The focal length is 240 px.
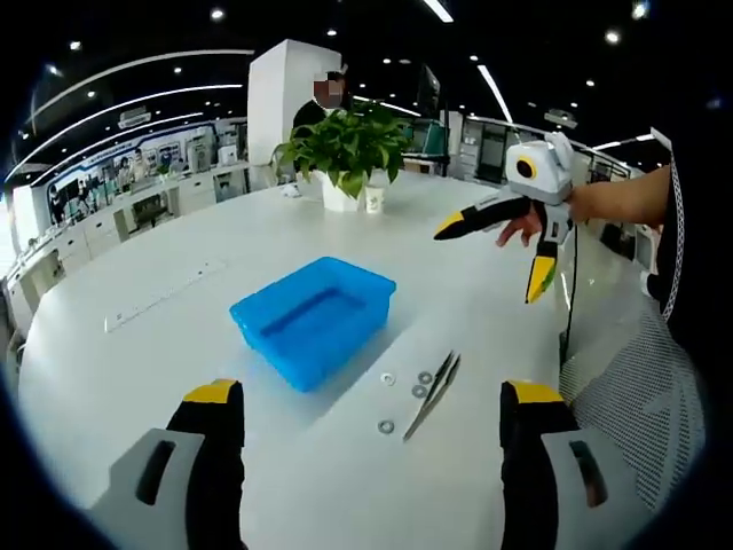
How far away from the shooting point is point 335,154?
1.893 feet

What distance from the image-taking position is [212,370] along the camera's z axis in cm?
21.7

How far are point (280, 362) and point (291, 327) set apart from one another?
0.100 metres

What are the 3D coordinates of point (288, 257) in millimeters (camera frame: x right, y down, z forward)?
(-162, -38, 452)

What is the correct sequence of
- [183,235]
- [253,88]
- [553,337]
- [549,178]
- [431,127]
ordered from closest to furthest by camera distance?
1. [549,178]
2. [553,337]
3. [183,235]
4. [431,127]
5. [253,88]

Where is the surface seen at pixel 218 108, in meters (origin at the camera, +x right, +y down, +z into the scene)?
(-3.257, -3.589, 3.431)

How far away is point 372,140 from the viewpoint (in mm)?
561

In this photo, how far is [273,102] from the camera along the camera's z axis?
2.498m

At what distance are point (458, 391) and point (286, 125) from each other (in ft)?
11.435

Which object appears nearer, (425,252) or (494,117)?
(425,252)

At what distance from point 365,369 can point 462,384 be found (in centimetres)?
10.5

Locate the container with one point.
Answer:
[315, 317]

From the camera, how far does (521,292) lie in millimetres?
378

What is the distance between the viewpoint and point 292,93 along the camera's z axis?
2451mm

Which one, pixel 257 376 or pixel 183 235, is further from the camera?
pixel 183 235

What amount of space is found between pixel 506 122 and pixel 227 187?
5.954 m

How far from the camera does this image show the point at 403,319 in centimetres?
31.8

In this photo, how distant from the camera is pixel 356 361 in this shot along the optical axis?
0.835 ft
